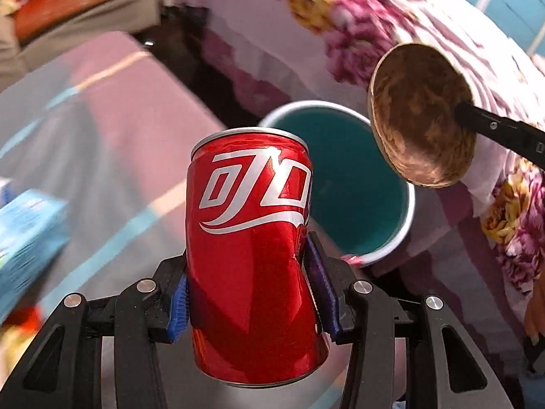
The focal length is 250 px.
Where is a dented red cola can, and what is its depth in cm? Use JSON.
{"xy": [254, 259], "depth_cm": 8.1}
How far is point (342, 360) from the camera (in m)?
0.150
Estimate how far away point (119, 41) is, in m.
0.310
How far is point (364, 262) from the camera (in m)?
0.245
